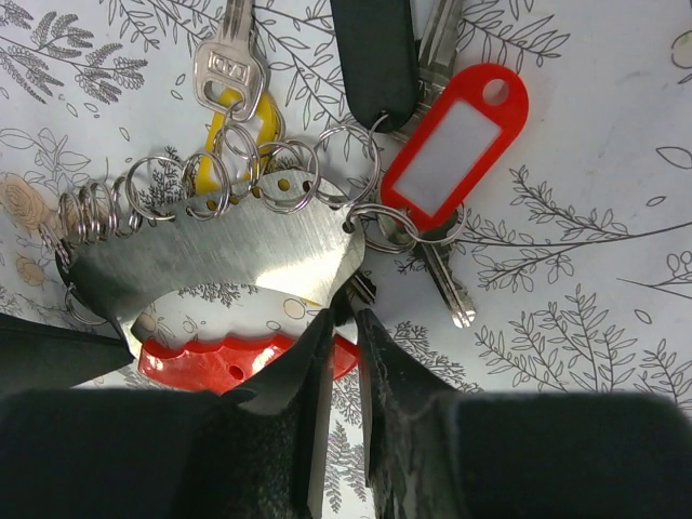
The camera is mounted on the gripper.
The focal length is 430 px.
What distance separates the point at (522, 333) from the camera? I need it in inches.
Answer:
approximately 5.3 inches
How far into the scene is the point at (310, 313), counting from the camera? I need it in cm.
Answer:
approximately 16.0 centimetres
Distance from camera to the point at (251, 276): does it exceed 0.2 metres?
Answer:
no
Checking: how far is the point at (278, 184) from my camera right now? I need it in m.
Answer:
approximately 0.138 metres
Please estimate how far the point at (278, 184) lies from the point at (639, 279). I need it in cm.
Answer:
approximately 11.0 centimetres
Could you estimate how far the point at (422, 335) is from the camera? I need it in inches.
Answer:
approximately 5.8 inches
